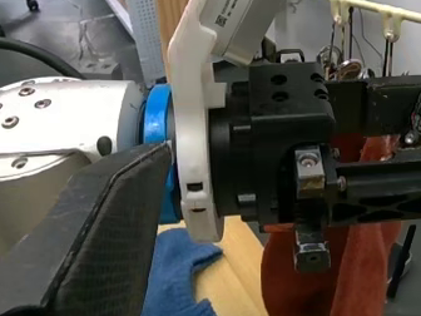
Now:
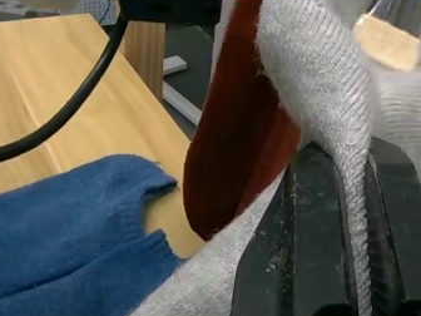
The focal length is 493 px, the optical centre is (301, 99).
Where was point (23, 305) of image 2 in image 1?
out of view
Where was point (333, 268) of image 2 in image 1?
on the gripper
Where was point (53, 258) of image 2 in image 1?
out of view
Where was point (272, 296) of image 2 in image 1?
on the gripper
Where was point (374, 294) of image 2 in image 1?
on the gripper
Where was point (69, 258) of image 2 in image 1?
out of view
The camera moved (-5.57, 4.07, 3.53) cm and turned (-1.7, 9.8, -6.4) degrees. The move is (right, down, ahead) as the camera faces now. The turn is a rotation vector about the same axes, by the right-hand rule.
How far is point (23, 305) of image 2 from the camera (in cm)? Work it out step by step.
In image 1: out of view, so can't triangulate
Depth ≈ 26.0 cm
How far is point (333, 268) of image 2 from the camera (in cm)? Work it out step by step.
In image 1: it moves with the camera, so can't triangulate
Depth ≈ 6.2 cm
